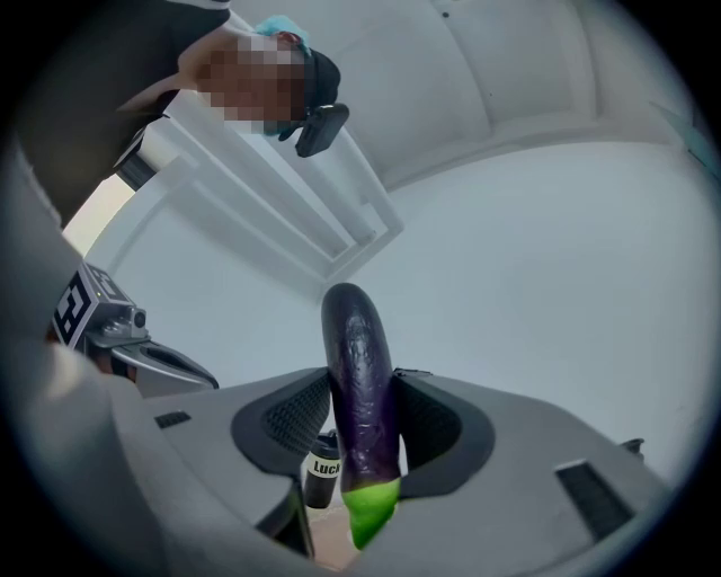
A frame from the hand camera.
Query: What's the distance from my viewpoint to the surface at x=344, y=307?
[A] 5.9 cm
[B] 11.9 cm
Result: B
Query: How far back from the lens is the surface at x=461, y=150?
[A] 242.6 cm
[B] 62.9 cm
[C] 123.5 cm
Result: C
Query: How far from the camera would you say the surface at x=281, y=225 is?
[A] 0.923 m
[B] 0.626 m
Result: A
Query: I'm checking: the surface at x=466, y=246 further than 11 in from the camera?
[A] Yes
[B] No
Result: A
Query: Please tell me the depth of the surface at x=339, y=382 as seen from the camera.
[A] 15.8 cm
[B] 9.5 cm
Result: B
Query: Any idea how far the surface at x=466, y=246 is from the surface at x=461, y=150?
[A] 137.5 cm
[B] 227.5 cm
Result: A
